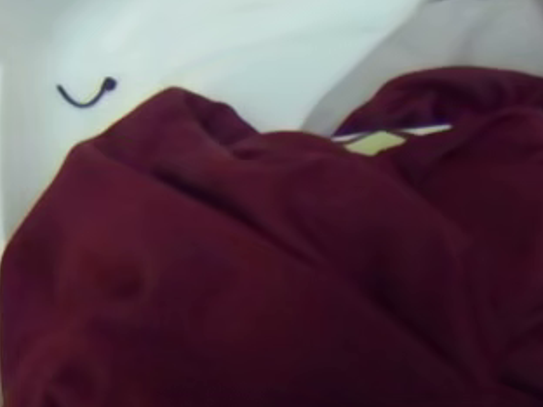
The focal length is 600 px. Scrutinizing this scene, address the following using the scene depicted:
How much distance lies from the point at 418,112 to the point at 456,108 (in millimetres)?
12

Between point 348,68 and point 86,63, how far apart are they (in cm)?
10.7

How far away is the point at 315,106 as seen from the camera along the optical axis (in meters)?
0.205

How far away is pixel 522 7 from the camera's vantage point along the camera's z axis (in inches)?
7.42

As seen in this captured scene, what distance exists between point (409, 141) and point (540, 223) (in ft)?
0.149

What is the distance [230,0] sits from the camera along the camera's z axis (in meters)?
0.224

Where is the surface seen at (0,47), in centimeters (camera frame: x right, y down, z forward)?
(-10.8, -6.4, 21.5)

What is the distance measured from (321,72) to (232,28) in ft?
0.131

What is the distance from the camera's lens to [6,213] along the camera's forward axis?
0.210 m

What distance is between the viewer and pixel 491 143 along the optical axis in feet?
0.501

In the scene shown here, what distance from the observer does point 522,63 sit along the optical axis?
0.606 ft

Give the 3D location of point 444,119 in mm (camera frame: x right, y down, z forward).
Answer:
(51, -27, 176)

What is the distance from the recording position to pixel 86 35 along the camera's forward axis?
0.780ft

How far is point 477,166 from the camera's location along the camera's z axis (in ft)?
0.495

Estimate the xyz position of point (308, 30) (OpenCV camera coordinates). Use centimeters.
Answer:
(1.2, -6.4, 21.4)

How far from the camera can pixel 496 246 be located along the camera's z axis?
5.46 inches

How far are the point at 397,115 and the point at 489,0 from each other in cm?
5.8
